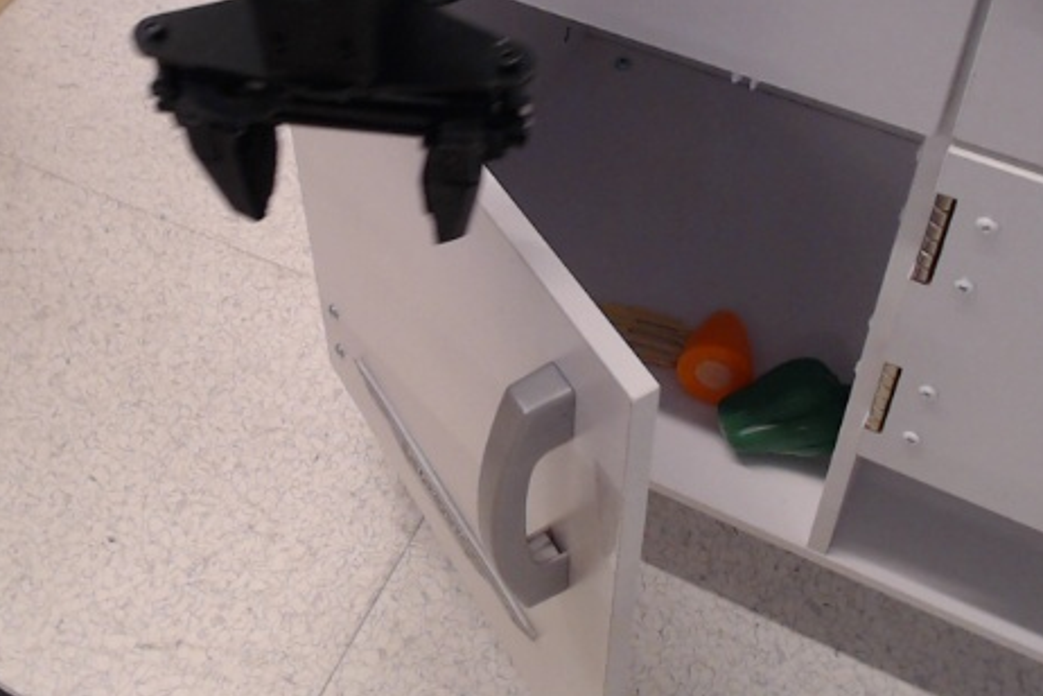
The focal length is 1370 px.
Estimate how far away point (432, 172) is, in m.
0.362
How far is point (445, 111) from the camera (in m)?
0.351
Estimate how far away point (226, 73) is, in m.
0.364
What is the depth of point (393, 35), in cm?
34.8
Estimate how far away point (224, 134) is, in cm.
36.0
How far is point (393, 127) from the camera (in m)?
0.364
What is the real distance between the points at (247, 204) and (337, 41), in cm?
8.1
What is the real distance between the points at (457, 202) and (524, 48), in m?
0.052
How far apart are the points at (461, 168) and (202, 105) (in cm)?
6.9
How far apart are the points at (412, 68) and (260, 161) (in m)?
0.071
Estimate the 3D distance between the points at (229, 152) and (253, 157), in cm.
1.7
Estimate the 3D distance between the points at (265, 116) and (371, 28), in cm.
5.6
